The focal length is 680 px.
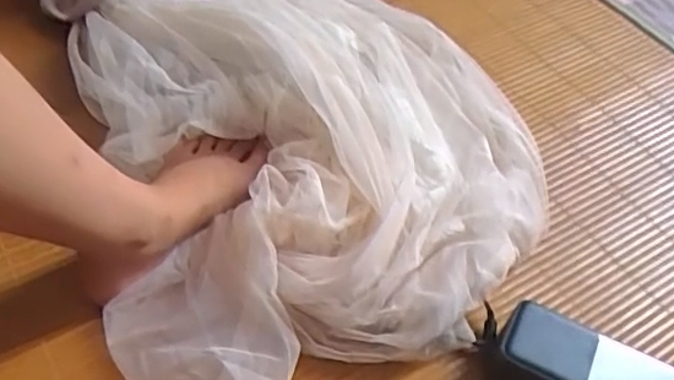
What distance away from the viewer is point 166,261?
50.6cm

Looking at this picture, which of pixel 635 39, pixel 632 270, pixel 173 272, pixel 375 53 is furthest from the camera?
pixel 635 39

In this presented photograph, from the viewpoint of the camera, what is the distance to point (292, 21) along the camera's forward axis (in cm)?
60.2

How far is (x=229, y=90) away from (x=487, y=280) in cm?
26.1

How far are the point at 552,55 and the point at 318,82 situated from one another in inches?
11.42

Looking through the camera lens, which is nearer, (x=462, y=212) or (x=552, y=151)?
(x=462, y=212)

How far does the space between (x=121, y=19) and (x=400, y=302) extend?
385mm

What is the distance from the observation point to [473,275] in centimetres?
48.5

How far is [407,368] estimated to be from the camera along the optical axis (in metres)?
0.487

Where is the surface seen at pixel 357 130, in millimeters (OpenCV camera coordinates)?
(16, -47, 545)

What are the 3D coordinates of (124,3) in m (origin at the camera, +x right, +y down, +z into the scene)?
(-0.200, -0.176, 0.639)

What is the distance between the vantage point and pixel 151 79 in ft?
1.925

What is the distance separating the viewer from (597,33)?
755 mm

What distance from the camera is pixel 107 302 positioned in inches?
19.19

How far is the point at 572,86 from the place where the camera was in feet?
2.268

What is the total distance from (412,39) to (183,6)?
0.218m

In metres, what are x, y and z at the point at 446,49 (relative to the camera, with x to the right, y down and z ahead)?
(0.105, -0.135, 0.669)

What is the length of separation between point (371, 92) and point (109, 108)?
0.746 feet

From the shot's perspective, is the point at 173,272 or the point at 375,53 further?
the point at 375,53

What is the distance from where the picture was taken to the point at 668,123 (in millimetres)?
684

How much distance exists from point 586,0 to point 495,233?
0.408m

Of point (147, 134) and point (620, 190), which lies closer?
point (147, 134)

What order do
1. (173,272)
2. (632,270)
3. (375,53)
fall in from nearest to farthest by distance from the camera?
(173,272) < (632,270) < (375,53)
